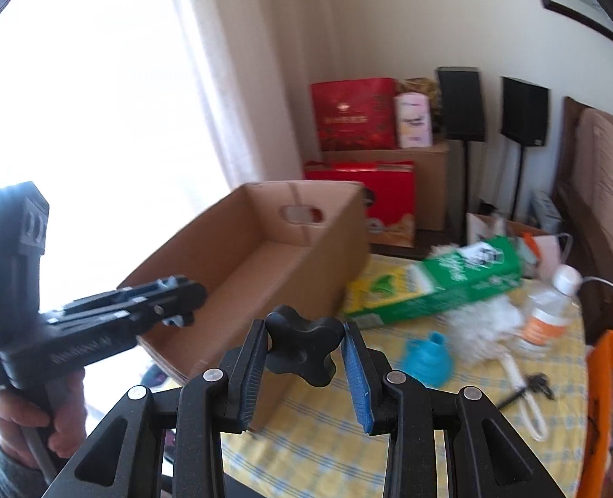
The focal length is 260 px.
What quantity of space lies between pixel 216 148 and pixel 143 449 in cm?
55.4

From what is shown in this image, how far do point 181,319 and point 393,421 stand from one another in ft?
0.477

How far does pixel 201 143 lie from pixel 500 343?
61.2cm

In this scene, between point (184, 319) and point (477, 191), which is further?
point (477, 191)

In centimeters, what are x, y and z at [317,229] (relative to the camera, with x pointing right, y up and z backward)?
(2.0, 3.5, -47.3)

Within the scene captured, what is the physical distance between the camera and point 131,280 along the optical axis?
33.1cm

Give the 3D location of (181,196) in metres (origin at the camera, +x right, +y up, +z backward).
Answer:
(-0.252, 0.108, -0.474)

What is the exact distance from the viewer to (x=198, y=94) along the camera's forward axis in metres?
0.432

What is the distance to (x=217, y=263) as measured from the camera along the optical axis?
47.3 centimetres

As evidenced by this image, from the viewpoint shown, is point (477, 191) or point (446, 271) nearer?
point (446, 271)

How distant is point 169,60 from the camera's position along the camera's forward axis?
35.7cm

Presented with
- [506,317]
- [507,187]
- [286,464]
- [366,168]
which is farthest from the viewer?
[507,187]

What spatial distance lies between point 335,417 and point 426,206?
659 mm

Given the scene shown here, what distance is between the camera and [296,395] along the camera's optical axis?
0.915ft

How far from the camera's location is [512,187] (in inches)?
31.25

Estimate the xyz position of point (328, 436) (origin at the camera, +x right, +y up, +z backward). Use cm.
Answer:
(2.5, -20.4, -22.9)

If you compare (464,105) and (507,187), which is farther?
(507,187)

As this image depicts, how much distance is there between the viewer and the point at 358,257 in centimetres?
39.8

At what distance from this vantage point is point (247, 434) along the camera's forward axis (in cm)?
24.2

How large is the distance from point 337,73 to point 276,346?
97.6cm

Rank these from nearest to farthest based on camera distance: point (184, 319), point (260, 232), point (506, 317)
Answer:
point (184, 319) → point (506, 317) → point (260, 232)

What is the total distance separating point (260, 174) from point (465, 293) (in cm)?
40.1

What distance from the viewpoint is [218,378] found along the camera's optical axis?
0.073m
